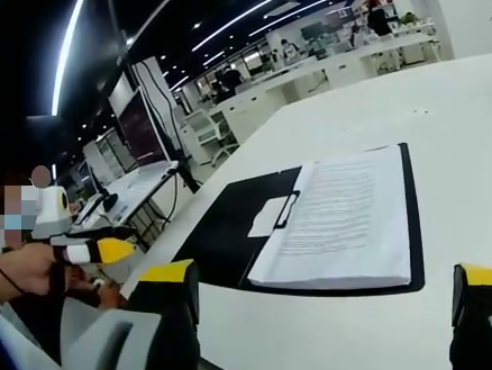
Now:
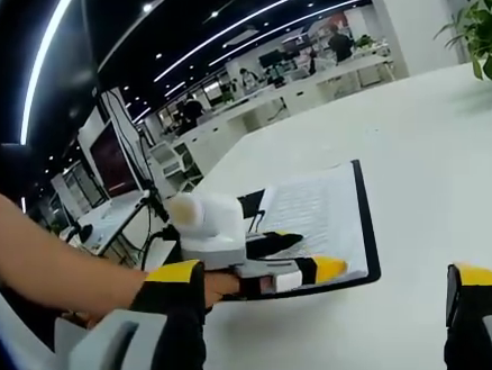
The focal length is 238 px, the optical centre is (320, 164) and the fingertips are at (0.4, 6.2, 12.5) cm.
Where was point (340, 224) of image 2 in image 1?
[383, 215]
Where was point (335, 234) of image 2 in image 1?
[376, 227]
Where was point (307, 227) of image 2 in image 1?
[345, 215]
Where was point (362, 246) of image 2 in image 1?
[406, 246]
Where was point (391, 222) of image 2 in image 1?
[440, 219]
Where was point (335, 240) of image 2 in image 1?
[376, 234]
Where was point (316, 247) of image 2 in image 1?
[353, 241]
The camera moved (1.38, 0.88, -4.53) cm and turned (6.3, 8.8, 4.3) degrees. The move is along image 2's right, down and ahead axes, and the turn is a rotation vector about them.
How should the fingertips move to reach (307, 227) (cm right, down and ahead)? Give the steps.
Match in image 1: (345, 215)
Lens distortion: small
Corrected for the turn = (345, 215) rotated by (-6.3, -8.8, -4.3) degrees = (313, 242)
Shift in y = 242 − 227 = 15 px
Pixels from centre = 242 − 164 = 78 px
Depth = (focal length × move down − pixels from centre × move ahead) / shift = (238 × 0.88 − 78 × (-4.53)) / 15 = (209.44 − (-353.34)) / 15 = 562.78 / 15 = 37.5 cm
Right of the camera ≈ -2.2 cm
Down from the camera ≈ 10.3 cm
Offset = (right, down, depth) − fingertips = (-2.2, 10.3, 37.5) − (0.4, 6.2, 12.5) = (-2.6, 4.1, 25.0) cm
Between the fingers? no
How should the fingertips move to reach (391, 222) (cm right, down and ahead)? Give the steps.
Match in image 1: (440, 219)
Lens distortion: too large to triangulate
Estimated depth ≈ 33.1 cm
Right of the camera ≈ 10.4 cm
Down from the camera ≈ 8.5 cm
Offset = (right, down, depth) − fingertips = (10.4, 8.5, 33.1) − (0.4, 6.2, 12.5) = (10.0, 2.3, 20.6) cm
Between the fingers? no
